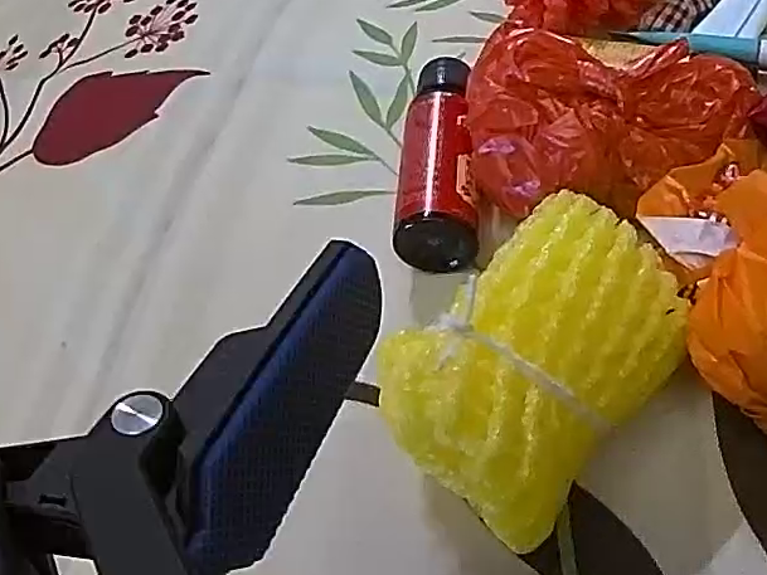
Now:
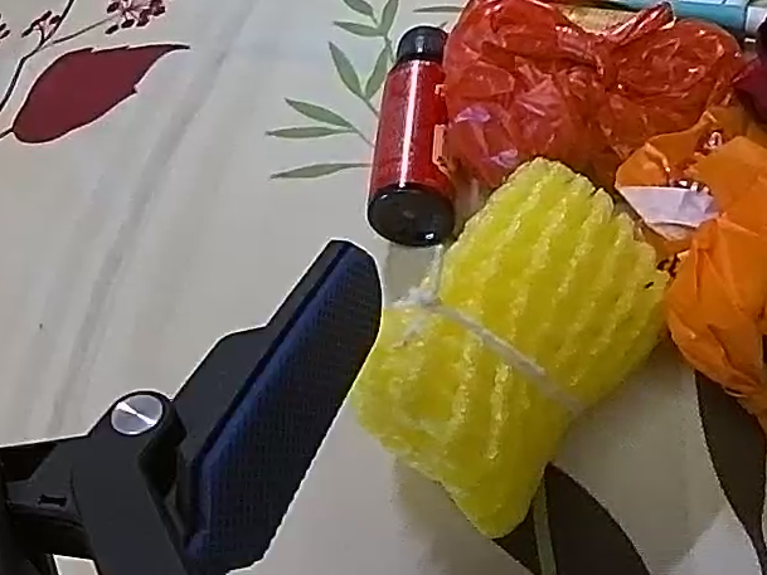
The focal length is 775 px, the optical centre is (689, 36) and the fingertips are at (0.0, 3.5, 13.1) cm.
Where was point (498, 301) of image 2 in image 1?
[528, 327]
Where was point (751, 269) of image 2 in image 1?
out of view
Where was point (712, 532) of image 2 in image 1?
[729, 547]
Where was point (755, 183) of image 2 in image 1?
out of view
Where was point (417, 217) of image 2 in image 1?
[441, 244]
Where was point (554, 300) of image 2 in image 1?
[583, 325]
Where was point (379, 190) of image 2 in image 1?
[404, 219]
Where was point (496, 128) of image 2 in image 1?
[520, 159]
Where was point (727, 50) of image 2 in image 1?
[742, 84]
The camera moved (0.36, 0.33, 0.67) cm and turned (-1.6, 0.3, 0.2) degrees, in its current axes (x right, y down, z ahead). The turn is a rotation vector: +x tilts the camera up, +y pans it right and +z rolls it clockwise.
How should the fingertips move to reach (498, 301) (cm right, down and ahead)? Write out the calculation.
Same point in image 1: (528, 327)
Lens distortion: large, but it mostly cancels out here
Corrected for the turn = (528, 327) rotated by (1.6, -0.3, -0.2) degrees = (526, 303)
Parallax in x = 526 − 498 = 28 px
Pixels from centre = 526 − 689 = -163 px
Depth = (focal length × move right − pixels from centre × move ahead) / parallax = (775 × 0.36 − (-163) × 0.67) / 28 = (279 − (-109.21)) / 28 = 388.21 / 28 = 13.9 cm
Right of the camera ≈ -3.7 cm
Down from the camera ≈ 5.1 cm
From the fingertips = (right, down, depth) − fingertips = (-3.7, 5.1, 13.9) − (0.0, 3.5, 13.1) = (-3.7, 1.6, 0.8) cm
Would the fingertips close on that exact spot? no
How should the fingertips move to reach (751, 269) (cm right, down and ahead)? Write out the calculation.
Same point in image 1: out of view, so can't triangulate
Estimated depth ≈ 14.1 cm
Right of the camera ≈ 1.2 cm
Down from the camera ≈ 4.4 cm
From the fingertips = (right, down, depth) − fingertips = (1.2, 4.4, 14.1) − (0.0, 3.5, 13.1) = (1.2, 0.9, 1.0) cm
Would the fingertips close on that exact spot? maybe
